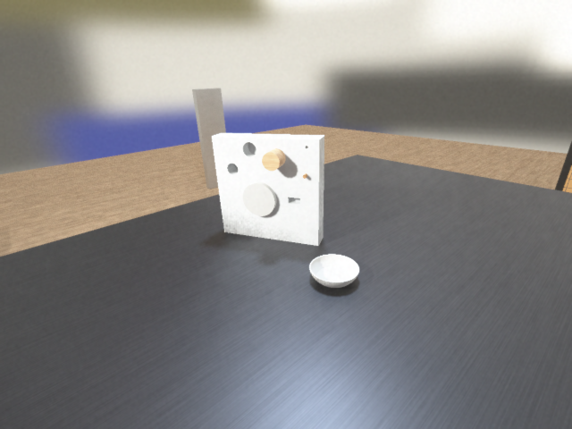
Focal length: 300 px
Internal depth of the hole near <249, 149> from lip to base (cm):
1.7 cm
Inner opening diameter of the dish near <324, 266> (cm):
5.7 cm
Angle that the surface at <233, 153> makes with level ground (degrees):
90 deg
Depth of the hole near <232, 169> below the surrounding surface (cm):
2.3 cm
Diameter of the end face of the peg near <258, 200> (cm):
5.1 cm
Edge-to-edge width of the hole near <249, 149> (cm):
2.1 cm
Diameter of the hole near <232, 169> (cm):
1.8 cm
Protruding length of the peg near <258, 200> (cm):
0.7 cm
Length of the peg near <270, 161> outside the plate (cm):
2.3 cm
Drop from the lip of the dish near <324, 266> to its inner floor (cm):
1.3 cm
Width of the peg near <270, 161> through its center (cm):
2.5 cm
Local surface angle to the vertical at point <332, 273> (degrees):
90 deg
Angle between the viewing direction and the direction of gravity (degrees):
66 deg
